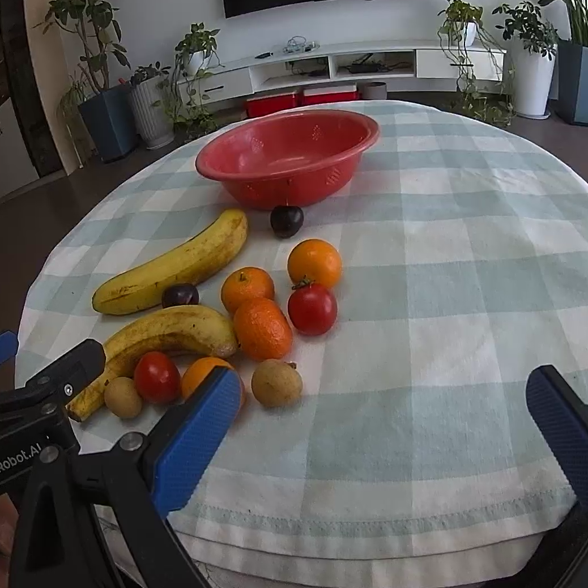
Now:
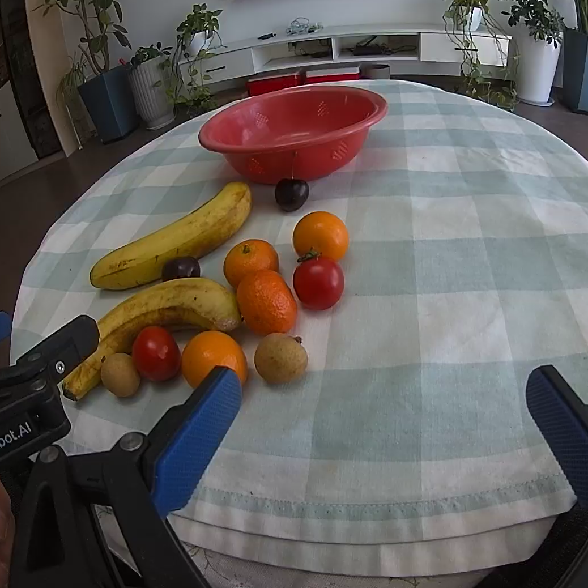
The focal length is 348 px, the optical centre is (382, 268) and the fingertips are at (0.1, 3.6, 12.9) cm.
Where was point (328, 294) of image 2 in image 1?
[321, 320]
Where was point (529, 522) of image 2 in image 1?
[516, 538]
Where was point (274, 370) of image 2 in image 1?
[270, 395]
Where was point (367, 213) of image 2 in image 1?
[360, 238]
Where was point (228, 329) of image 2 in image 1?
[225, 355]
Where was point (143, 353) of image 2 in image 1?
[145, 377]
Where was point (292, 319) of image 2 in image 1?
[286, 346]
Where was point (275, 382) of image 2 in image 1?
[271, 406]
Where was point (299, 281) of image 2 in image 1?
[293, 308]
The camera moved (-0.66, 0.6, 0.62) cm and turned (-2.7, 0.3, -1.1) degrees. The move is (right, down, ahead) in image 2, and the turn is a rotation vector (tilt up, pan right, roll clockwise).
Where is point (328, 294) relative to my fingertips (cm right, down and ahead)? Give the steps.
Match in image 1: (321, 320)
Lens distortion: small
Without the rotation = (321, 320) rotated by (2.7, -0.3, 1.1) degrees = (319, 302)
Parallax in x = 319 - 328 = -9 px, too small to triangulate
Depth: about 20.3 cm
Right of the camera = (x - centre x) * depth / focal length = (328 - 382) * 20.3 / 348 = -3.1 cm
Down from the camera = (y - centre y) * depth / focal length = (294 - 268) * 20.3 / 348 = 1.5 cm
From the fingertips = (right, down, depth) - fingertips = (-3.1, 1.5, 20.3) - (0.1, 3.6, 12.9) = (-3.2, -2.1, 7.4) cm
If I closed now, would that point be between the fingertips? no
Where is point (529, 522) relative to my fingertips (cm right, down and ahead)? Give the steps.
Match in image 1: (516, 538)
Lens distortion: too large to triangulate
Depth: about 11.3 cm
Right of the camera: about 6.5 cm
Down from the camera: about 11.2 cm
From the fingertips = (right, down, depth) - fingertips = (6.5, 11.2, 11.3) - (0.1, 3.6, 12.9) = (6.4, 7.6, -1.6) cm
If I closed now, would that point be between the fingertips? no
